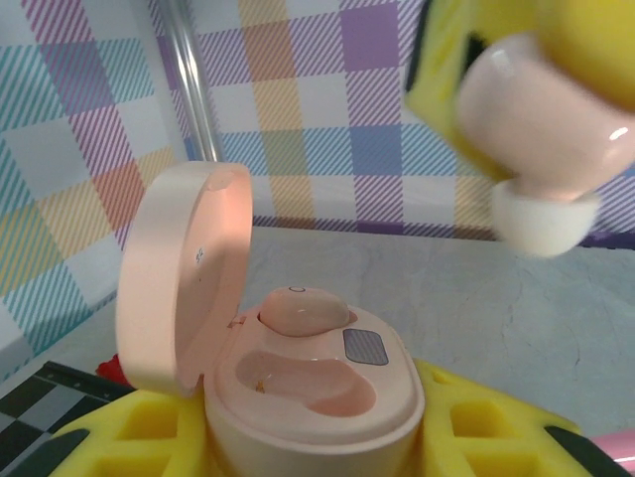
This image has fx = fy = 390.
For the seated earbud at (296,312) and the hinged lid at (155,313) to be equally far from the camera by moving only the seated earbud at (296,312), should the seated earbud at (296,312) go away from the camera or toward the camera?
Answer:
toward the camera
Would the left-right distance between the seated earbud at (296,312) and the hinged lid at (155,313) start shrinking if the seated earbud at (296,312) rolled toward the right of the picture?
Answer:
no
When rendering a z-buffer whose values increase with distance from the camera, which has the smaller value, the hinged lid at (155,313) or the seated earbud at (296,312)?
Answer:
the hinged lid
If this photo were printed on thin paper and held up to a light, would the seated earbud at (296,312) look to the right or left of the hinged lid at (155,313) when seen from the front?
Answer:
right
